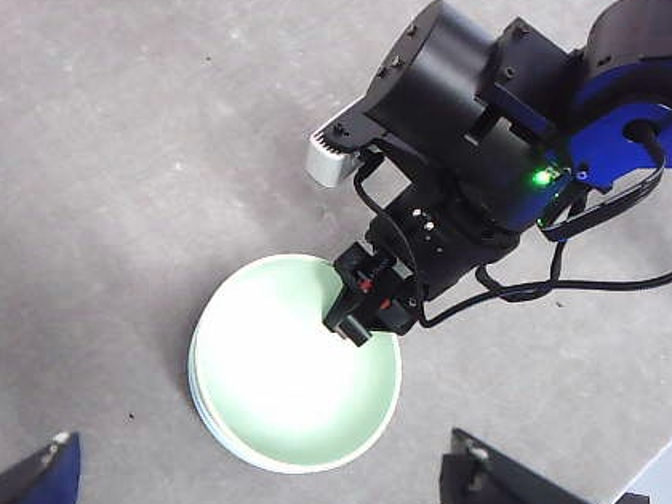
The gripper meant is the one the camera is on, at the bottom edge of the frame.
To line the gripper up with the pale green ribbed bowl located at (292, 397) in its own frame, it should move 2 cm to the right and 16 cm down.
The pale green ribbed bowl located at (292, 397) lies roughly 37 cm from the fingertips.
